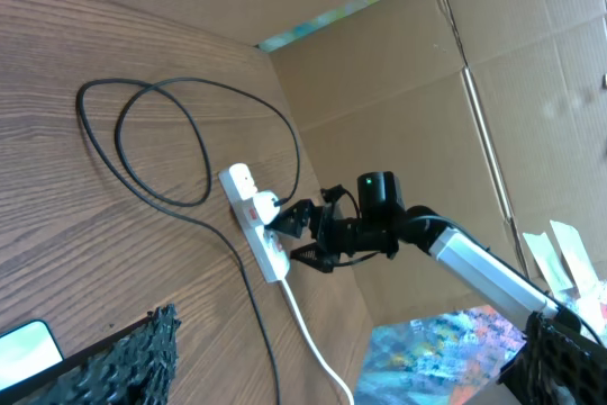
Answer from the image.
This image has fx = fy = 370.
To get my fingers lined up with the phone at x=28, y=353, which way and how far do I move sideways (mm)?
Left by 251 mm.
Please tell me how far I should go up or down in the tool frame to center on the phone at x=28, y=353. Use mm.
Down by 155 mm.
how much further does the gripper need to advance to be level with the phone at x=28, y=353
Use mm.
Roughly 128 mm.
